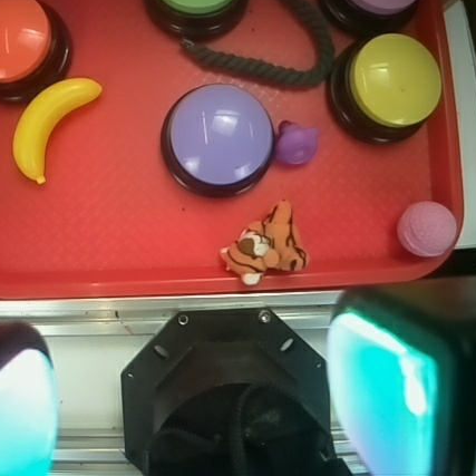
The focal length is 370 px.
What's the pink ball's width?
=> Approx. 4.1 cm
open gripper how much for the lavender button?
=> Approx. 8.0 cm
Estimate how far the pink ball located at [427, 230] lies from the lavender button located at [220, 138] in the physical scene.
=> Approx. 16.3 cm
